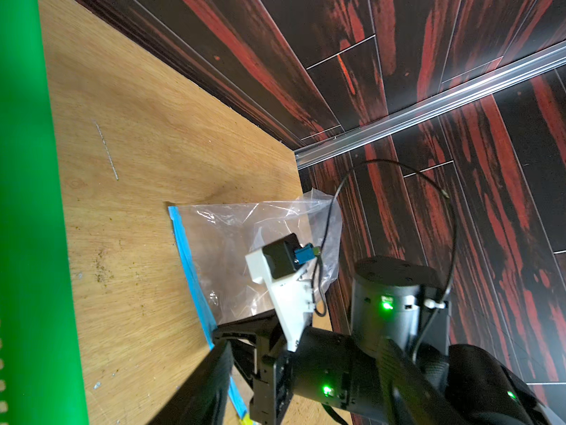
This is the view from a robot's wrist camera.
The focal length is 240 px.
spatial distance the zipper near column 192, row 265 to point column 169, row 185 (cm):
8.9
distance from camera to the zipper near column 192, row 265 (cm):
28.1
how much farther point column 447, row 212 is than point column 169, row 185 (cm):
22.5
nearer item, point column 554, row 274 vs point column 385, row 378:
point column 385, row 378
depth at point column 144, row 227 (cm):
24.5
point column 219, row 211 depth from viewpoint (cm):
34.2
